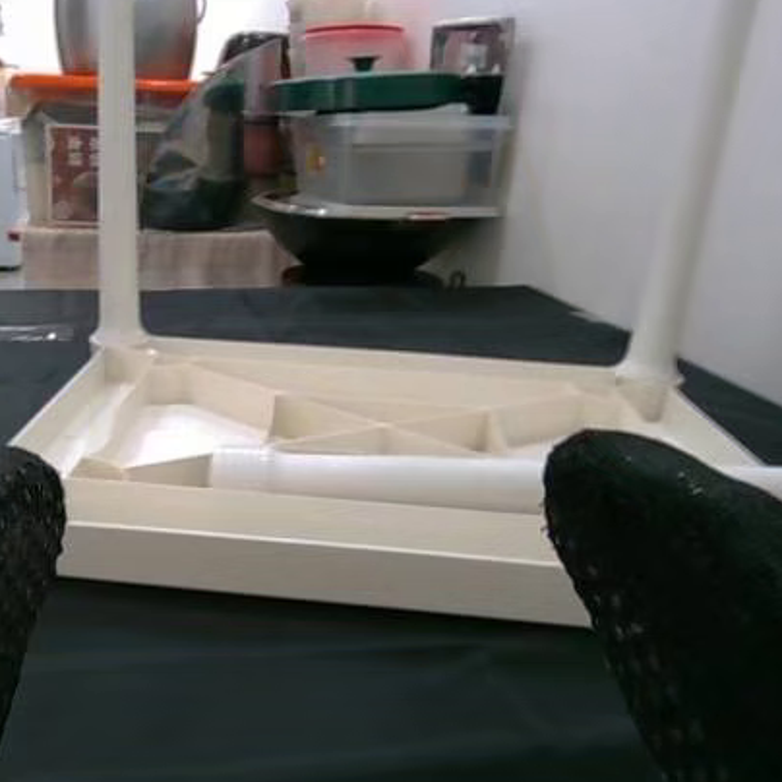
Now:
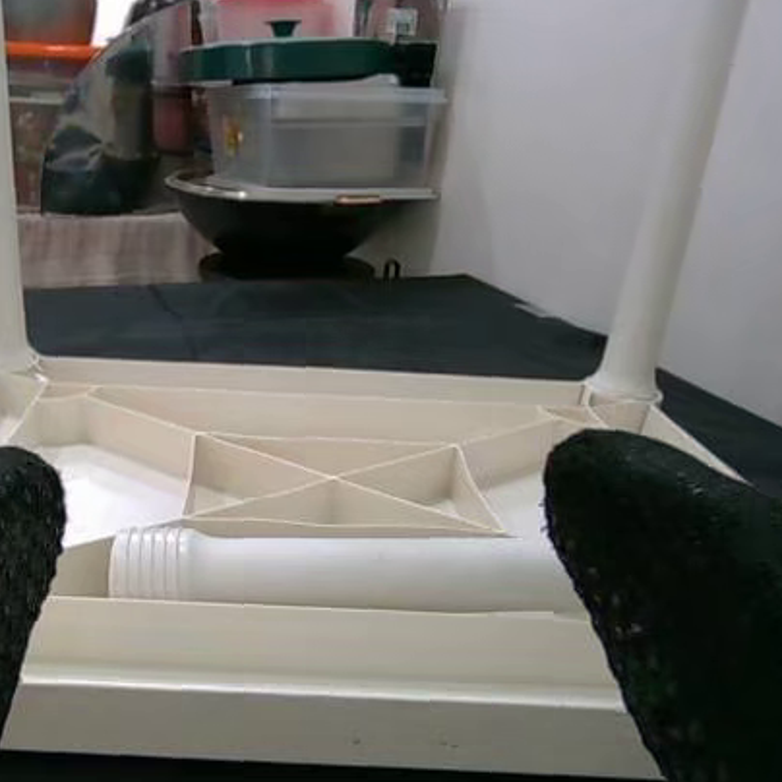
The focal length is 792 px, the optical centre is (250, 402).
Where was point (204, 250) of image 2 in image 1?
[287, 263]
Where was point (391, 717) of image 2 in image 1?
[422, 561]
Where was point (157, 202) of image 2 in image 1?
[245, 220]
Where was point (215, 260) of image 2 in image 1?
[297, 272]
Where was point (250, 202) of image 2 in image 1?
[330, 218]
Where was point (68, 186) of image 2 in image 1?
[166, 205]
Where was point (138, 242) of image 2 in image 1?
[227, 256]
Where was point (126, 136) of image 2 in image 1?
[219, 160]
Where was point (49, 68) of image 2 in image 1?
[151, 101]
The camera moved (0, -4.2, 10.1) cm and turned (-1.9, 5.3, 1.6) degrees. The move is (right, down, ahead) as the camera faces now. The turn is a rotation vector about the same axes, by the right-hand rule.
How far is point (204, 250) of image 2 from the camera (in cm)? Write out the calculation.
In image 1: (287, 263)
Lens distortion: small
Corrected for the turn = (287, 263) rotated by (1.9, -5.3, -1.6) degrees = (209, 236)
Shift in y = 236 - 250 = -14 px
Pixels from centre = 236 - 402 = -166 px
Depth = (focal length × move down - pixels from centre × move ahead) / shift = (792 × (-4.2) - (-166) × 10.1) / (-14) = (-3326.4 - (-1676.6)) / (-14) = -1649.8 / (-14) = 117.8 cm
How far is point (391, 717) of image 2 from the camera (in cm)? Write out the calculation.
In image 1: (422, 561)
Lens distortion: small
Corrected for the turn = (422, 561) rotated by (1.9, -5.3, -1.6) degrees = (350, 528)
Shift in y = 528 - 717 = -189 px
Pixels from centre = 528 - 402 = 126 px
Depth = (focal length × move down - pixels from centre × move ahead) / shift = (792 × (-4.2) - 126 × 10.1) / (-189) = (-3326.4 - 1272.6) / (-189) = -4599 / (-189) = 24.3 cm
